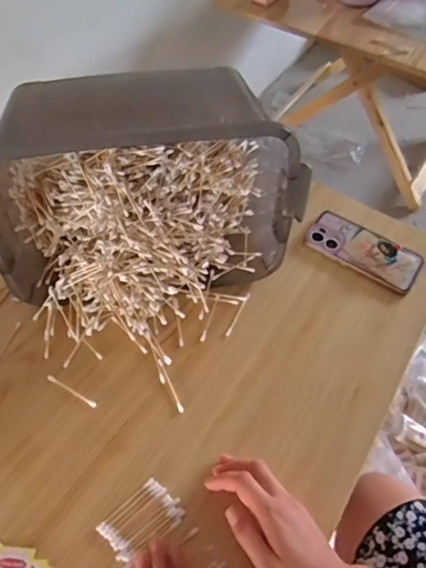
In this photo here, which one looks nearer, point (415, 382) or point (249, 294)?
point (249, 294)

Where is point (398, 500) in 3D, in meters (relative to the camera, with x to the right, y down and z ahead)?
(0.211, 0.246, 0.591)

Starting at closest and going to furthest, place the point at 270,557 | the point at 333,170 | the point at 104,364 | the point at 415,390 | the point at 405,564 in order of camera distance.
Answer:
the point at 270,557 → the point at 405,564 → the point at 104,364 → the point at 415,390 → the point at 333,170

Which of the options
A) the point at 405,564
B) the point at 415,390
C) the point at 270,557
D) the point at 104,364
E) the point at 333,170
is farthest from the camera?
the point at 333,170

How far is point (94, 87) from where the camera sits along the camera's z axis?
1.923ft

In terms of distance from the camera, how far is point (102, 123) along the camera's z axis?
0.603 metres

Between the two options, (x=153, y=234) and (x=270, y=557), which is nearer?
(x=270, y=557)

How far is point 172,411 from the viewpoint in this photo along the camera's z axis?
0.590m

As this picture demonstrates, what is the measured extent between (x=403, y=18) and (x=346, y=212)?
2.333ft

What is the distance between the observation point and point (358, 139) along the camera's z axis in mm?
1674

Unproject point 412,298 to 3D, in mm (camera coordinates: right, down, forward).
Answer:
(276, 19, 687)

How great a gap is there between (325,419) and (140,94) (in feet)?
1.502

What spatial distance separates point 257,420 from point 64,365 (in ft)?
0.806

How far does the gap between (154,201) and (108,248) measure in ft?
0.277

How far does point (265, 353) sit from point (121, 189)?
0.898ft

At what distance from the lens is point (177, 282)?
646 millimetres

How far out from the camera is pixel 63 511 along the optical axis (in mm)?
530

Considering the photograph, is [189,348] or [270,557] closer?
[270,557]

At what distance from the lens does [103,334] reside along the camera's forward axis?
642 millimetres

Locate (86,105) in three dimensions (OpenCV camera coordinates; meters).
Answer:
(-0.159, -0.225, 0.590)

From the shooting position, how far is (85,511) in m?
0.529

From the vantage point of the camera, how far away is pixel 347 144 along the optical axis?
168.4cm

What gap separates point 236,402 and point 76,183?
1.102 ft
